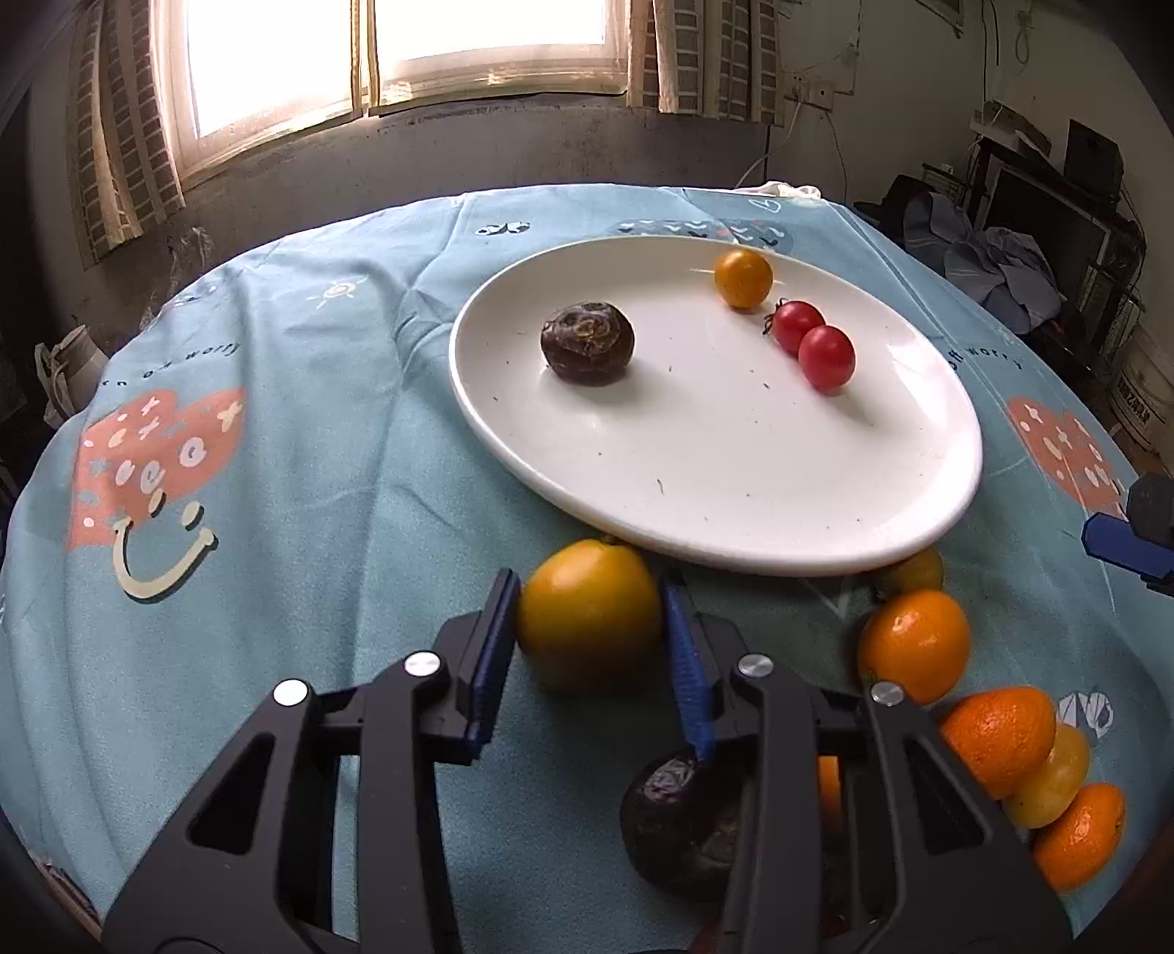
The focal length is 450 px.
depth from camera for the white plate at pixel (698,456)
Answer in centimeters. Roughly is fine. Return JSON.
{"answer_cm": 17}
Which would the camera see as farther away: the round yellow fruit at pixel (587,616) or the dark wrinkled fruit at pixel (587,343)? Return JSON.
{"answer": "dark wrinkled fruit"}
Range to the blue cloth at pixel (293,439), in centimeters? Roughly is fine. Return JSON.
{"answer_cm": 17}
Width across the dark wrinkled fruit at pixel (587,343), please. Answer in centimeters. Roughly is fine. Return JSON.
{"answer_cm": 4}
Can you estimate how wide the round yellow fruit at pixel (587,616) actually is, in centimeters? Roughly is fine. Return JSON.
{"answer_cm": 4}
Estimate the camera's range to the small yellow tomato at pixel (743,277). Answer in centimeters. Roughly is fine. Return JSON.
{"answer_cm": 24}
